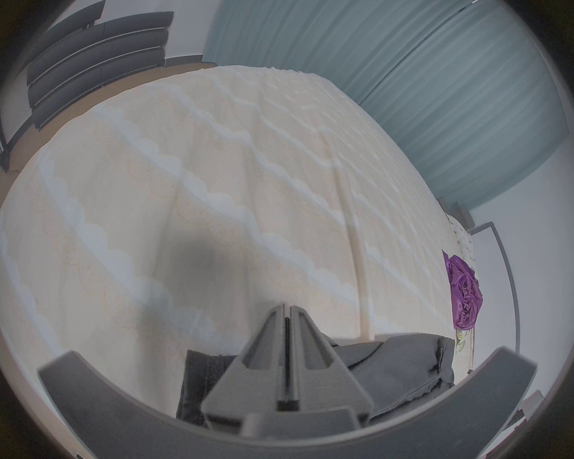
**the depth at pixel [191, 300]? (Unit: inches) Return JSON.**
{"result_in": 3.1}

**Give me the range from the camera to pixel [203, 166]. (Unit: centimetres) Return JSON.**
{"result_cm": 11.7}

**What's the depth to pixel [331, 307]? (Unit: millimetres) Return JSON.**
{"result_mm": 122}

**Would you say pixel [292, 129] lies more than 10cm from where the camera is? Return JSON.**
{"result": true}

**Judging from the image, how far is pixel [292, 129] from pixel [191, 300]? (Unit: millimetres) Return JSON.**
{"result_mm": 247}

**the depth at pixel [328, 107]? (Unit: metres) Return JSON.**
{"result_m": 0.371}

